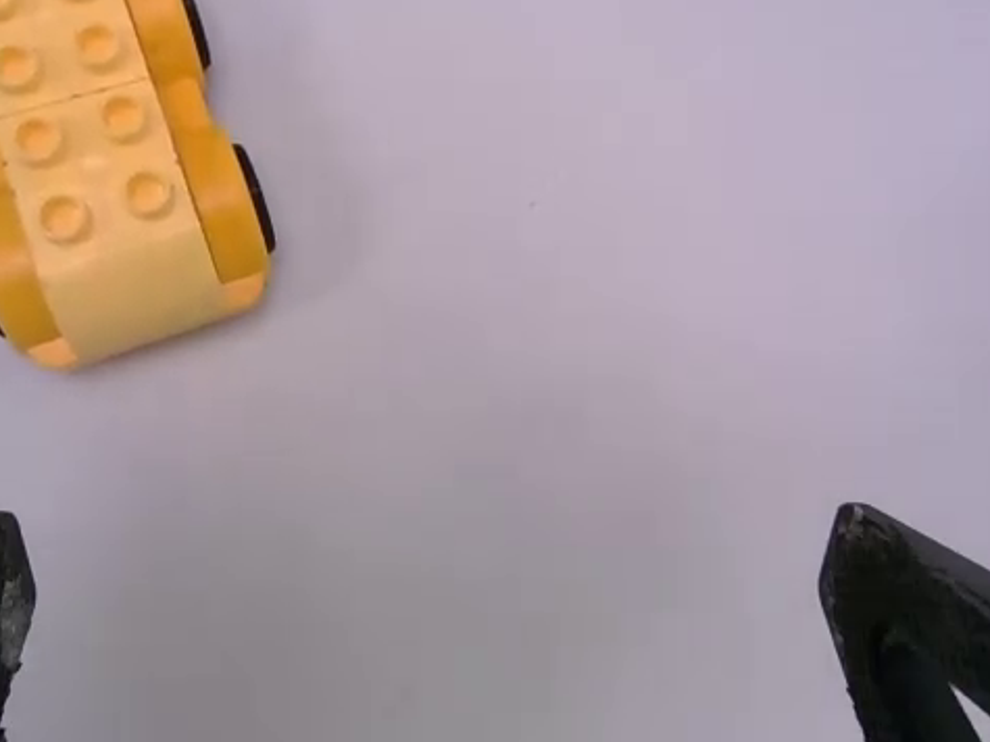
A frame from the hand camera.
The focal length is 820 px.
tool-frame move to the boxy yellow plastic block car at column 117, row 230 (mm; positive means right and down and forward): (-60, -8, 74)
